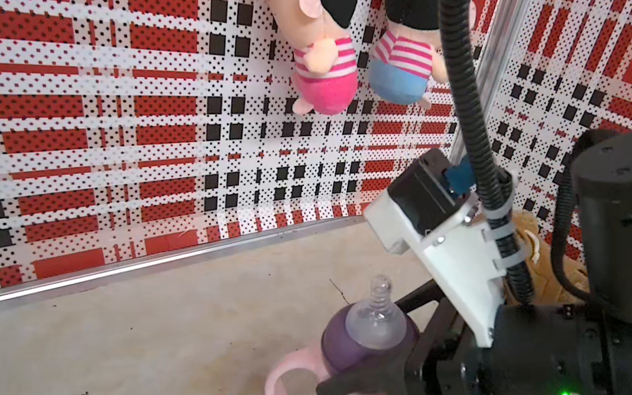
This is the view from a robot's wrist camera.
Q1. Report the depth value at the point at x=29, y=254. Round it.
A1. 49 centimetres

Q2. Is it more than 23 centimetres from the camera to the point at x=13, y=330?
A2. yes

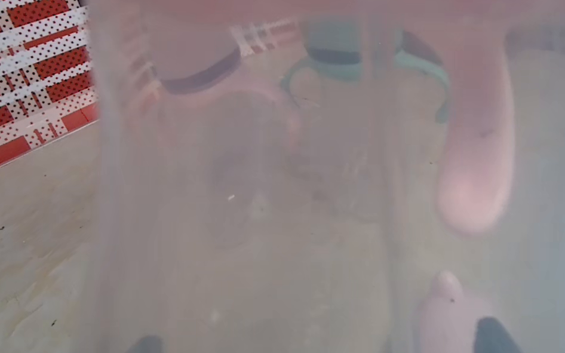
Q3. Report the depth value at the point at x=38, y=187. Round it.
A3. 44 centimetres

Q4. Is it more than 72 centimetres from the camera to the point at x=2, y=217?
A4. no

